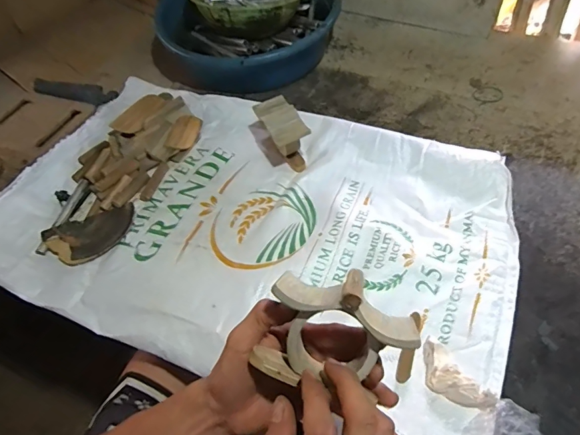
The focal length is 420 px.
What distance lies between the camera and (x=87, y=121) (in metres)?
0.726

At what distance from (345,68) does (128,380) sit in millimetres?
663

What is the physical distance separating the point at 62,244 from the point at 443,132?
23.71 inches

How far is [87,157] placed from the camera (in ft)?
2.314

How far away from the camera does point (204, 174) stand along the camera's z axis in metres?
0.673

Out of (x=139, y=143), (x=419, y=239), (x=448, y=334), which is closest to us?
(x=448, y=334)

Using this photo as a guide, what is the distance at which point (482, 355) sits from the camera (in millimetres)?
440

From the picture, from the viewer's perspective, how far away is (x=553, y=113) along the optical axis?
0.667m

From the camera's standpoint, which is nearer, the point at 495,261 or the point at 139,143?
the point at 495,261

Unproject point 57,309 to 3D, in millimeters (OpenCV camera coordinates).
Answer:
(-294, 117, 552)

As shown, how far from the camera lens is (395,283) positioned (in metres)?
0.505

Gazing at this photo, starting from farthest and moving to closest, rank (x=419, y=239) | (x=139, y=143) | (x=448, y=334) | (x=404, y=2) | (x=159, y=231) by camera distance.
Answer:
(x=404, y=2)
(x=139, y=143)
(x=159, y=231)
(x=419, y=239)
(x=448, y=334)

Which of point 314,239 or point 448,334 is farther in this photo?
point 314,239

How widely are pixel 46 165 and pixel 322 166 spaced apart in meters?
0.428

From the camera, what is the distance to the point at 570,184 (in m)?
0.574

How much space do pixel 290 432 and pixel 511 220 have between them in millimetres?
420

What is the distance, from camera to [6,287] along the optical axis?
0.565 m

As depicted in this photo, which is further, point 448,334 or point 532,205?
point 532,205

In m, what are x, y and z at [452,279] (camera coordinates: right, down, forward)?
(0.199, 0.076, 0.496)

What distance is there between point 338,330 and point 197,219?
0.336 m

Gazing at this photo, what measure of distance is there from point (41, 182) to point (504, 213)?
67.9 cm

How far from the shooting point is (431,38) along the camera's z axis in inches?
32.62

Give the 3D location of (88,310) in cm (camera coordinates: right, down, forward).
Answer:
(-25.6, 11.9, 55.3)
